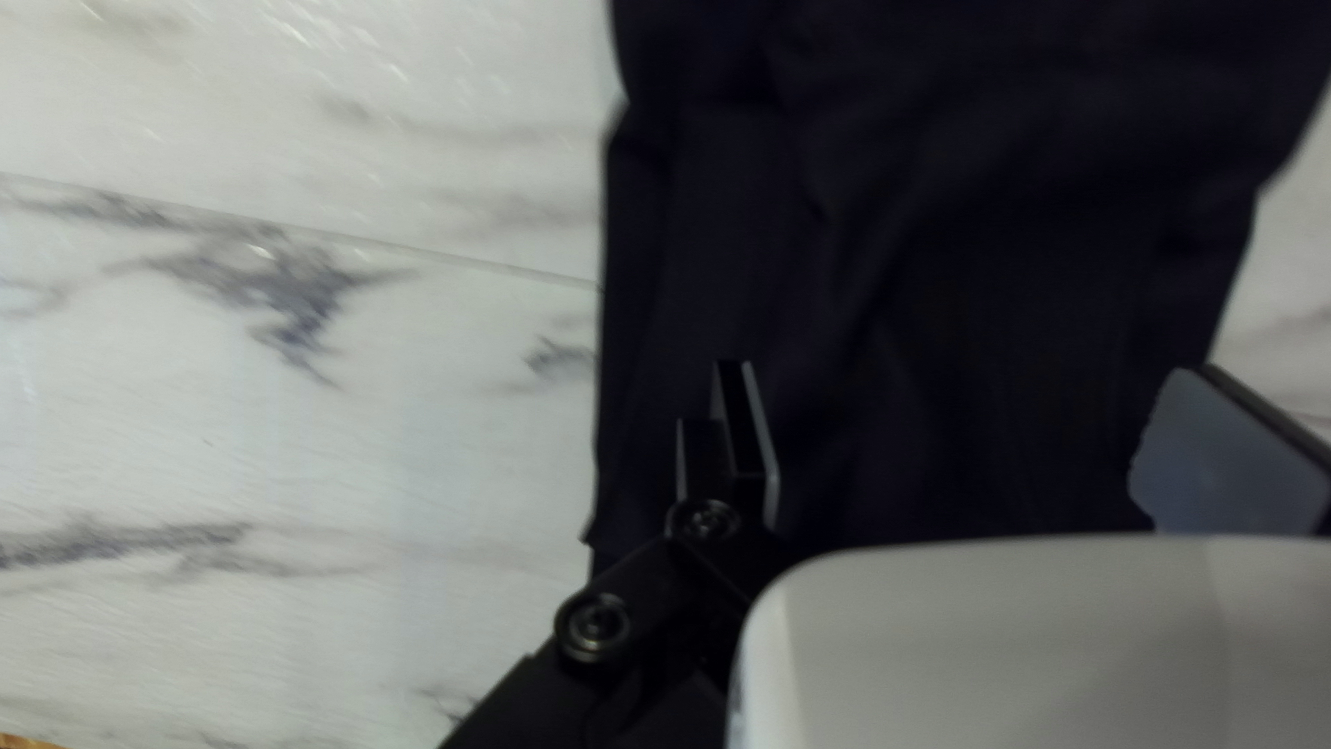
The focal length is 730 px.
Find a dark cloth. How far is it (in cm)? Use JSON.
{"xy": [970, 208], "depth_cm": 20.9}
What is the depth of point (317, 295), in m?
0.241
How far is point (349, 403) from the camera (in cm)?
25.6
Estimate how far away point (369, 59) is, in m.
0.211
